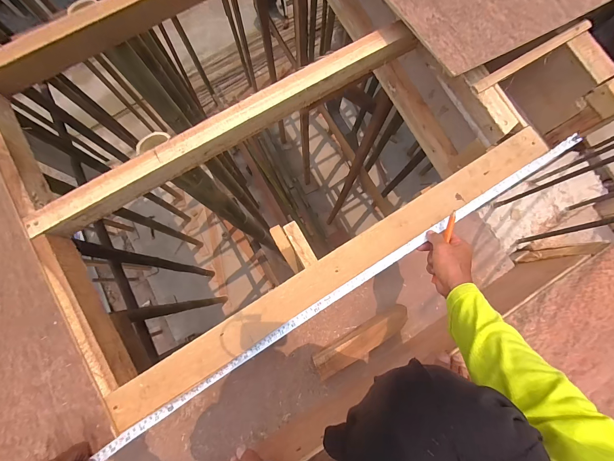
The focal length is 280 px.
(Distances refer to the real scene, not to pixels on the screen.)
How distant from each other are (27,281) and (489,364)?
76.2cm

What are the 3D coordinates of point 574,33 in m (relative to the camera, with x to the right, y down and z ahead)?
(0.595, -0.438, 0.629)

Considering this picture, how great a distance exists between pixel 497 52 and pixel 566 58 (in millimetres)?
262

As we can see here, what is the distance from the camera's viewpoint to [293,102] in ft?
2.097

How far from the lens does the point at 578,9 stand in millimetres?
603

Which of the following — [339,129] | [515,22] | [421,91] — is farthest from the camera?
[339,129]

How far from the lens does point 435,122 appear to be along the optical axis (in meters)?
0.829

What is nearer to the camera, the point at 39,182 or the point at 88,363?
the point at 88,363

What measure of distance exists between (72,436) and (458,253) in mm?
709

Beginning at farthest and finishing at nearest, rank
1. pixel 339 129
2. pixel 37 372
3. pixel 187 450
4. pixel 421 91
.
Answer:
pixel 339 129 > pixel 421 91 > pixel 187 450 > pixel 37 372

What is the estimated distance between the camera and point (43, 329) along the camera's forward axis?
19.71 inches

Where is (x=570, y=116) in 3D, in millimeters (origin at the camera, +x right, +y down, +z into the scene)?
(674, -291, 721)

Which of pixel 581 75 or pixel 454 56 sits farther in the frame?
pixel 581 75

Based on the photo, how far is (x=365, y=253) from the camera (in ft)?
1.808

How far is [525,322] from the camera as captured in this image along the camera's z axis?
52.4cm

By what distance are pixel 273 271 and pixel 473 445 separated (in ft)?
6.276

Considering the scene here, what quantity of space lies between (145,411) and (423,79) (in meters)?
1.025

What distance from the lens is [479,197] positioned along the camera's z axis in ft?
1.786

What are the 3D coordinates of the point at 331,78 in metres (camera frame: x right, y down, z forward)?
(0.056, -0.342, 0.637)

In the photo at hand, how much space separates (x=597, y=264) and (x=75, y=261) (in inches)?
40.76

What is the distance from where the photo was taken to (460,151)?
0.792 m

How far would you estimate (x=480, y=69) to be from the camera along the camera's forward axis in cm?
62.4

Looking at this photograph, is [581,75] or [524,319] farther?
[581,75]
